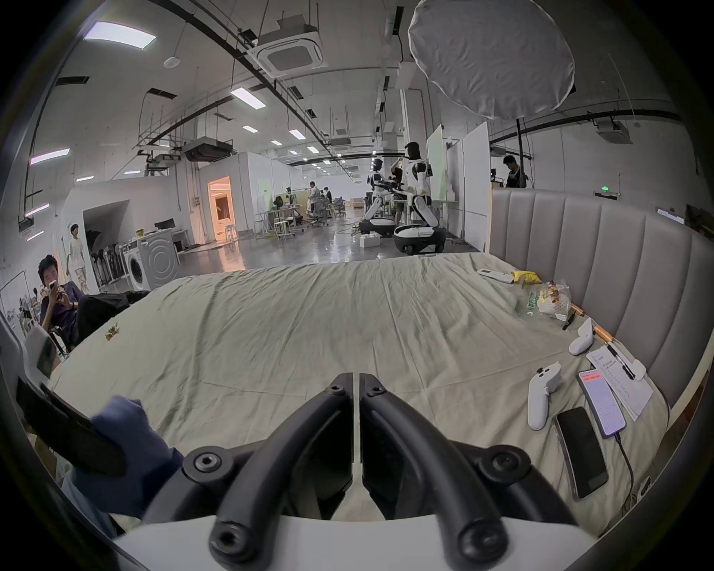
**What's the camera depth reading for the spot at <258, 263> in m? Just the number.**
3.44

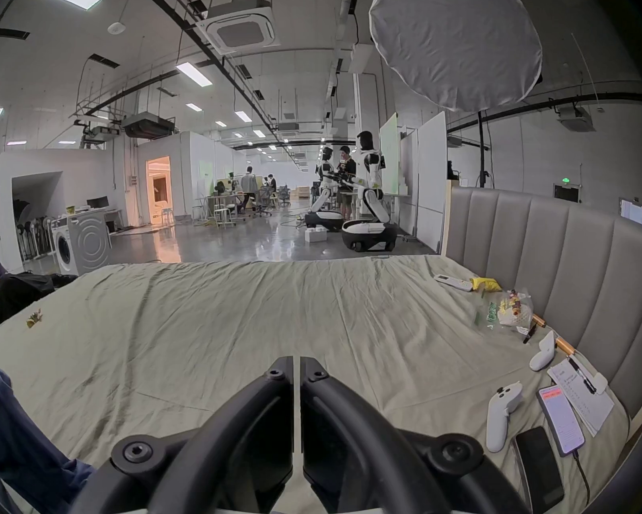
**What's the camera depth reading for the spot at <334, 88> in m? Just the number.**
5.77

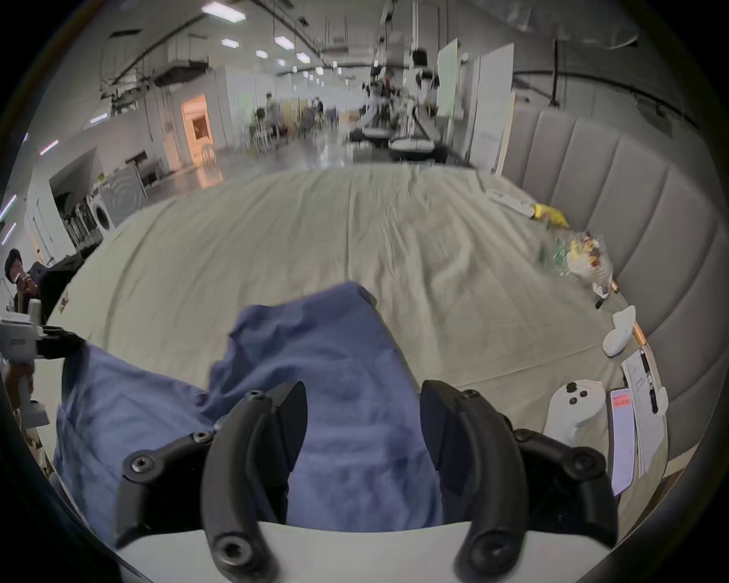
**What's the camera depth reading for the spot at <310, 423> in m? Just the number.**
0.17

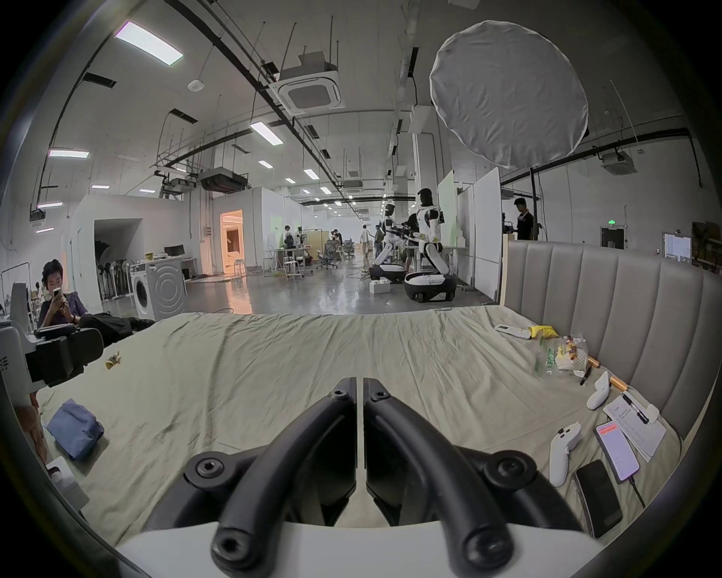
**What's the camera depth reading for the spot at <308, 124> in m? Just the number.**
5.24

